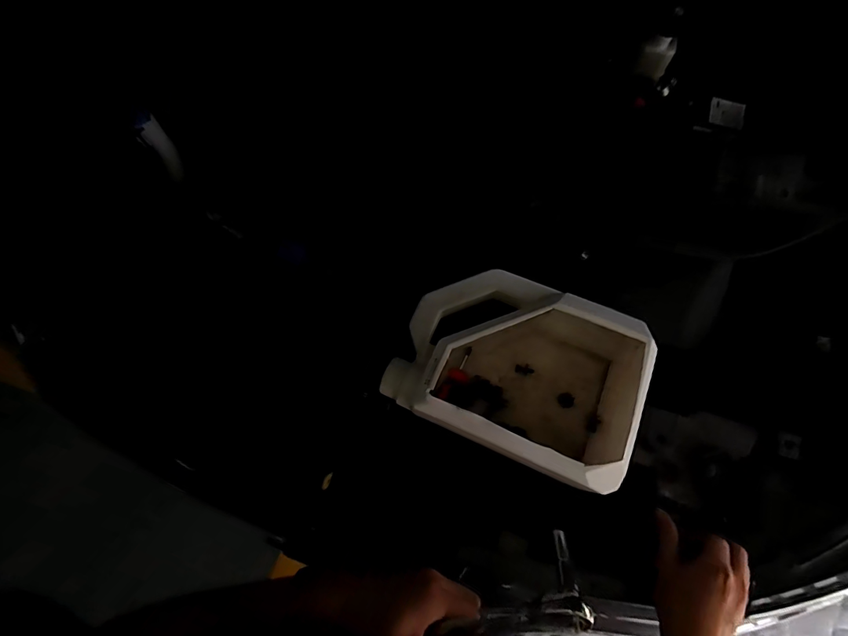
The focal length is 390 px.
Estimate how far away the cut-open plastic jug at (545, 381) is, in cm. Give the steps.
Endpoints: (409, 325), (641, 417)
Actual size ≈ 31.2 cm
Size in pixels = √((641 - 409)² + (417 - 325)²) = 250 px
Depth = focal length · actual size / size in pixels = 390 · 31.2 / 250 = 48.7 cm
